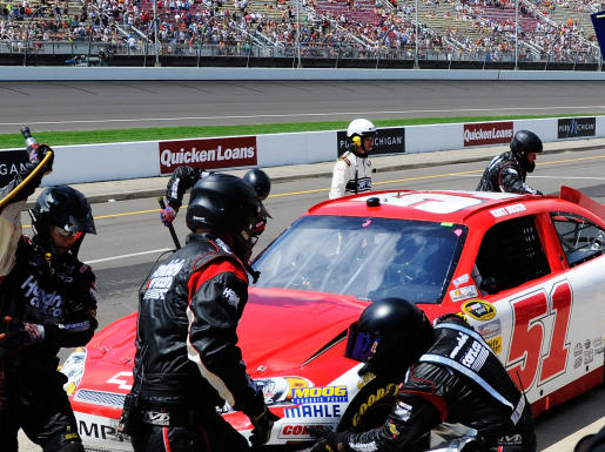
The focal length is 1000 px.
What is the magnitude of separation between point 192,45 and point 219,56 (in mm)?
1474

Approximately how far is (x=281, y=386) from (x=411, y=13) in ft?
186

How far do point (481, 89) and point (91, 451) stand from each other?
48170mm

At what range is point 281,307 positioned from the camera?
5.89 metres

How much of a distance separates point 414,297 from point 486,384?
1.27 m

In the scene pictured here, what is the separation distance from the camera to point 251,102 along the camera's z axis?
4031 cm

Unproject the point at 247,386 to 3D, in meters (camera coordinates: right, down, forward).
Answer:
(-0.21, 0.61, 3.78)

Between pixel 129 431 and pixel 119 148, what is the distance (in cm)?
1853

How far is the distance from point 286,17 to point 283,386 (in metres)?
49.5

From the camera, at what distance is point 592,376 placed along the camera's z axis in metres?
6.97

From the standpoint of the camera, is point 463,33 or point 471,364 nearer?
point 471,364

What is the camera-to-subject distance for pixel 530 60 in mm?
61111

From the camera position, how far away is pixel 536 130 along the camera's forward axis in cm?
3222

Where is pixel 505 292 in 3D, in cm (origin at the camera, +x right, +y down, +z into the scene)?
(128, 42, 618)

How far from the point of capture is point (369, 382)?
5026mm

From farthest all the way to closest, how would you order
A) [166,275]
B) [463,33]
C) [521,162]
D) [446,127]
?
[463,33] → [446,127] → [521,162] → [166,275]

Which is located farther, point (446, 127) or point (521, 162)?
point (446, 127)

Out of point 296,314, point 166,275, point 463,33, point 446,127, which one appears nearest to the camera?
point 166,275

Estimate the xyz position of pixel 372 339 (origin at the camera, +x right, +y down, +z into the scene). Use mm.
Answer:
(360, 583, 5060)

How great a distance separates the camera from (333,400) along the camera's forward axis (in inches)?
193

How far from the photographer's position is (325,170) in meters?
24.1

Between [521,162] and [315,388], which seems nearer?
[315,388]

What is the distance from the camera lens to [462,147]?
30.0 meters
